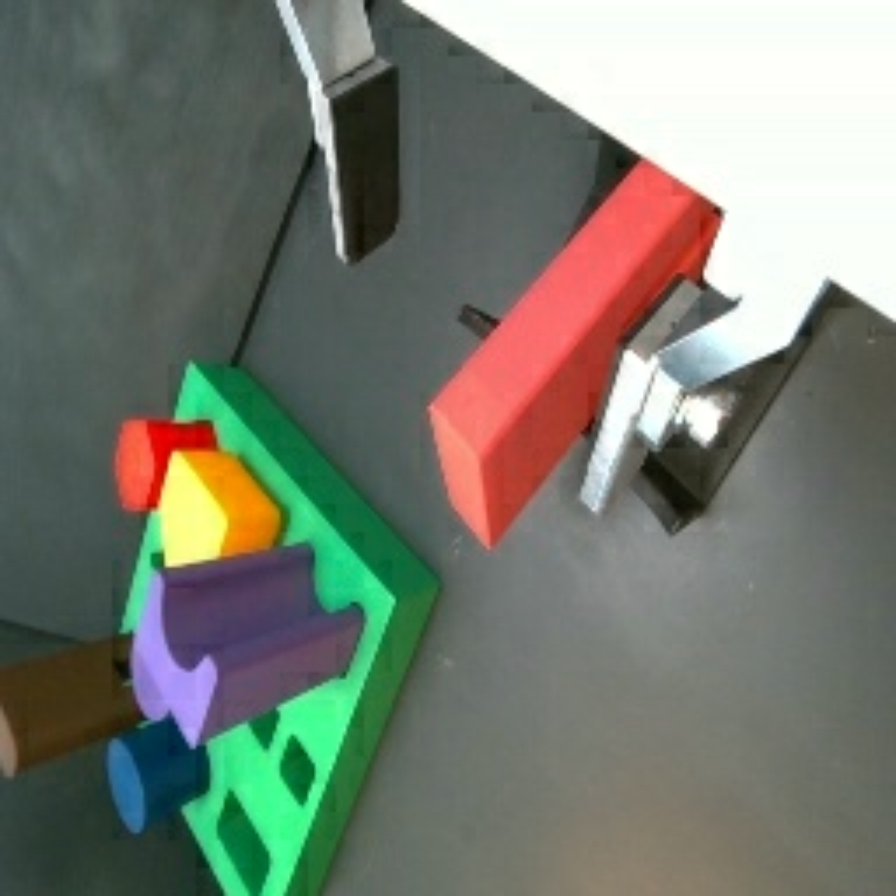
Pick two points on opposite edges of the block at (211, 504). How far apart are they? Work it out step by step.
Actual size ≈ 6.7 cm
Opposite edges: (162, 510), (270, 497)
Size in the image = √((270 − 162)² + (510 − 497)²) = 109 px
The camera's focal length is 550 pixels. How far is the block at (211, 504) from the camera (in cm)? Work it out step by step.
Depth = focal length × actual size ÷ size in the image = 550 × 6.7 ÷ 109 = 33.8 cm
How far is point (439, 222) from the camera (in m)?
0.355
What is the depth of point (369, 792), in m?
0.384
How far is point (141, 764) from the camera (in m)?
0.368
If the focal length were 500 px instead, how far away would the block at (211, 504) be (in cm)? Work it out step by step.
Depth = focal length × actual size ÷ size in the image = 500 × 6.7 ÷ 109 = 30.7 cm
